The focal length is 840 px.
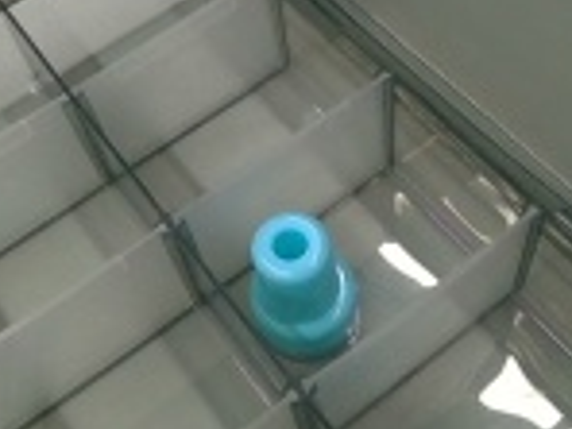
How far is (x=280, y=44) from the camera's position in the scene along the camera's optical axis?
24.6cm

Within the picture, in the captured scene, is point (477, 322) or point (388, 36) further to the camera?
point (388, 36)

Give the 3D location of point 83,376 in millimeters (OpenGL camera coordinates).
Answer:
(-50, -40, -210)

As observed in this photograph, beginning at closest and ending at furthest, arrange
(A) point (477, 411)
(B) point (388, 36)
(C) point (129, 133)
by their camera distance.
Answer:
(A) point (477, 411) < (C) point (129, 133) < (B) point (388, 36)

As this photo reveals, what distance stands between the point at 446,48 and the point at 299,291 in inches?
4.09

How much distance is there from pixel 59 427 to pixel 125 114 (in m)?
0.082

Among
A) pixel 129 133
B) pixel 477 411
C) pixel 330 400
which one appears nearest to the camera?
pixel 330 400

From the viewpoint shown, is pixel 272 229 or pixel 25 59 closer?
pixel 272 229

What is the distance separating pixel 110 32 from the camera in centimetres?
26.5

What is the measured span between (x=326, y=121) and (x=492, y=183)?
5.6 cm

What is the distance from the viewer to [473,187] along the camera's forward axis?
0.749 ft

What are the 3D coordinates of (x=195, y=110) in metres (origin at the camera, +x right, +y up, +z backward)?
(-0.027, 0.031, -0.243)

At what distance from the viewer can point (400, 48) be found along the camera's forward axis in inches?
9.90

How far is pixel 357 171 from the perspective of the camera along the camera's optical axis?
0.225 m

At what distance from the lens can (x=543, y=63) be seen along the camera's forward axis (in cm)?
24.5

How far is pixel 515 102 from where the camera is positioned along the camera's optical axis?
239mm

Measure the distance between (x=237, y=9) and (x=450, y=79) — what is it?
0.066m

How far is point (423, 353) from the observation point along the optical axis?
200 millimetres

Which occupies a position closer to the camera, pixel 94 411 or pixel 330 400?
pixel 330 400

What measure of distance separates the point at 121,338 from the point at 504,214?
104 millimetres

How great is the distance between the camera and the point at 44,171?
8.77 inches

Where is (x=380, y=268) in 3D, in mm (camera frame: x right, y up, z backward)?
(24, -14, -221)
